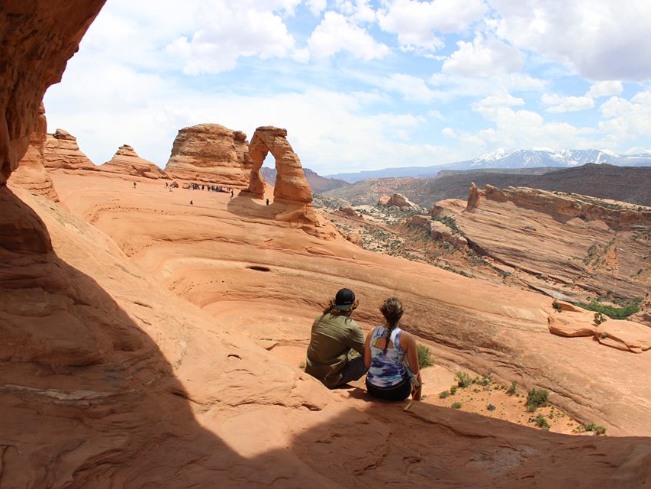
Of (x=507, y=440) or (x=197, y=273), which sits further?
(x=197, y=273)

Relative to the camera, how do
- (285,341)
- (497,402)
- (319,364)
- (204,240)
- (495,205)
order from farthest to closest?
(495,205)
(204,240)
(285,341)
(497,402)
(319,364)

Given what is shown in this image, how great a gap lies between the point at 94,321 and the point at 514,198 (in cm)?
4959

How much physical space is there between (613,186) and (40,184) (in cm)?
9166

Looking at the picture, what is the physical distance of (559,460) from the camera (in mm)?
4137

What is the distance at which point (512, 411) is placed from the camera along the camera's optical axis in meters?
10.7

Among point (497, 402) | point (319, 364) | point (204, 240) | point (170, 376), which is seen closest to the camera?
point (170, 376)

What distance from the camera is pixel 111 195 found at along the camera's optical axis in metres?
18.4

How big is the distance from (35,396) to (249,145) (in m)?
19.2

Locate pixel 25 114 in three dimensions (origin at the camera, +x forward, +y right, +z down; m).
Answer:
(5.47, -3.93, -1.70)

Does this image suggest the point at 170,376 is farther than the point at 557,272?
No

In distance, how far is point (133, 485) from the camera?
3.12 m

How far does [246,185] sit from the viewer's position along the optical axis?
37.7 m

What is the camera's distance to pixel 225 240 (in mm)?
17444

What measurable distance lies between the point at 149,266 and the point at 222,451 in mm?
11788

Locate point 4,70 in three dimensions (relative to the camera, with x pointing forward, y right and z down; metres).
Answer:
(4.61, -3.55, -1.92)

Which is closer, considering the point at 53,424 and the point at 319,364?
the point at 53,424

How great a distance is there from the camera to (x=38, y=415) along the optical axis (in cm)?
336

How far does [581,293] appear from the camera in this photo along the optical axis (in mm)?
37282

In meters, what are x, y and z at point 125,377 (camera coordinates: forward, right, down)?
(4.31, -2.06, 1.37)

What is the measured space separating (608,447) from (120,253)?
34.0 feet

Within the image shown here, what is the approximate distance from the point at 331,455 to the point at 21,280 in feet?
12.3

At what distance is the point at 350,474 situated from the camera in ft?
13.3
